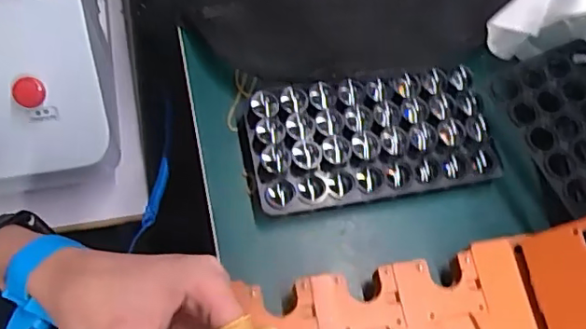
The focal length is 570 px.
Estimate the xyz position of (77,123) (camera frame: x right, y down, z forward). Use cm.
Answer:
(-21.7, -4.1, 56.9)

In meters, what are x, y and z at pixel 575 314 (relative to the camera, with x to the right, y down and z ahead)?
(0.185, 0.099, 0.373)

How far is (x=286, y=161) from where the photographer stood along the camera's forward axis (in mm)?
430

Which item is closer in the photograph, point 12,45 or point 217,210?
point 217,210

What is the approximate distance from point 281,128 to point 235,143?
53 mm

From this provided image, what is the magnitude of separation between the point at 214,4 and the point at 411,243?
266 mm

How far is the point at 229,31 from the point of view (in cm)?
49.6

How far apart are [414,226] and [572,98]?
157 millimetres

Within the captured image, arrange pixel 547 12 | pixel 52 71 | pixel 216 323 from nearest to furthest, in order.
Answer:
pixel 216 323 → pixel 547 12 → pixel 52 71

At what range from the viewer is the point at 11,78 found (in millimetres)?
547

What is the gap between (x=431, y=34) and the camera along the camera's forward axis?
0.500 metres

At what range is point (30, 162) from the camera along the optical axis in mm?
577

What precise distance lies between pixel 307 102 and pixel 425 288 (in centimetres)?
16.8

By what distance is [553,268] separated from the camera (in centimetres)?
38.7

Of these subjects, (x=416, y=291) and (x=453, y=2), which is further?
(x=453, y=2)

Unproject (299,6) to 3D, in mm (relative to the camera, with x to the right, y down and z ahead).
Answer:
(5, -137, 495)

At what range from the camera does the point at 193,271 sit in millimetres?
292

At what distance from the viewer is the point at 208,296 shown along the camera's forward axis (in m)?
0.285

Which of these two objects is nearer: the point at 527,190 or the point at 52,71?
the point at 527,190

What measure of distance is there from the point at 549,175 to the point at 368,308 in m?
0.169

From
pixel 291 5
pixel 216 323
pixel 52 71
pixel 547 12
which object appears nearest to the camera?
pixel 216 323

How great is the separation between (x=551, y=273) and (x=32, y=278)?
0.328 metres

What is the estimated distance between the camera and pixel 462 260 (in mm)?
409
